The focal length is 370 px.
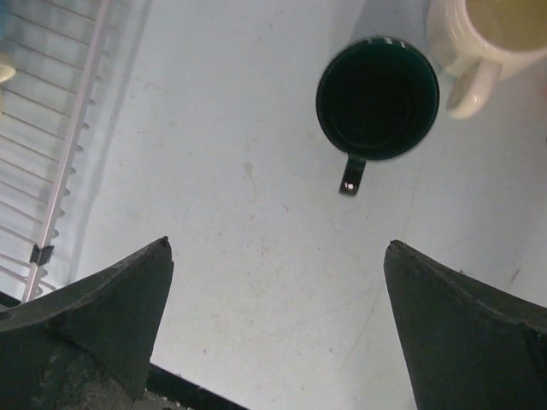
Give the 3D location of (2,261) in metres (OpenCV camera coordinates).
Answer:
(-0.336, 0.071, 0.461)

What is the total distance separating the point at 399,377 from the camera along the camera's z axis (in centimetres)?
39.0

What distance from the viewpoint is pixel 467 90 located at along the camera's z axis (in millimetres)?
272

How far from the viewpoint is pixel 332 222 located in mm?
374

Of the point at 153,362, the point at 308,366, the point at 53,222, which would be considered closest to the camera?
the point at 53,222

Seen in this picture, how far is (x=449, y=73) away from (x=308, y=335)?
0.297 metres

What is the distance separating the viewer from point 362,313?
38.5 cm

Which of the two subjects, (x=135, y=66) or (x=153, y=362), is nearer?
(x=135, y=66)

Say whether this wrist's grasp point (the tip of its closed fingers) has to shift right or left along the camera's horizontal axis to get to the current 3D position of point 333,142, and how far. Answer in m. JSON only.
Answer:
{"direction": "right", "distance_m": 0.044}

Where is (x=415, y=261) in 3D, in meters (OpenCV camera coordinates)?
(0.045, 0.018, 0.116)

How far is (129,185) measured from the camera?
1.345 ft

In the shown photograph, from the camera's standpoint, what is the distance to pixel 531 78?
0.318 meters

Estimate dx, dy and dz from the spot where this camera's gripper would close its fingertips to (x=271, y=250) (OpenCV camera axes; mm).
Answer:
(-4, 31, 243)

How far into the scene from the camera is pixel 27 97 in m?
0.410

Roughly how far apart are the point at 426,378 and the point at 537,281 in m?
0.319

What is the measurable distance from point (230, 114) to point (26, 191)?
10.47 inches

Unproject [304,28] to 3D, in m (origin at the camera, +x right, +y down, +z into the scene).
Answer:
(0.030, -0.167, 0.347)

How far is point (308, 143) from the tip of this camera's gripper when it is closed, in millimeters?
231

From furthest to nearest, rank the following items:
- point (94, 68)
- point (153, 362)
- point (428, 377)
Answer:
point (153, 362) > point (94, 68) > point (428, 377)

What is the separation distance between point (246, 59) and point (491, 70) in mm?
215

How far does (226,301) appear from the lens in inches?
16.22

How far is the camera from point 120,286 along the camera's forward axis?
3.97 inches

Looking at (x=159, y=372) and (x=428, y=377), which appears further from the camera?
(x=159, y=372)

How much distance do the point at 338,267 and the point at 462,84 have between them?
0.669 ft

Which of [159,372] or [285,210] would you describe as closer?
[285,210]

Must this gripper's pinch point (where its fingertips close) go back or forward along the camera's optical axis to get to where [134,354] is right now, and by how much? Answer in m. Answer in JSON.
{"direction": "back", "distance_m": 0.039}

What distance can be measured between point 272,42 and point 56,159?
274mm
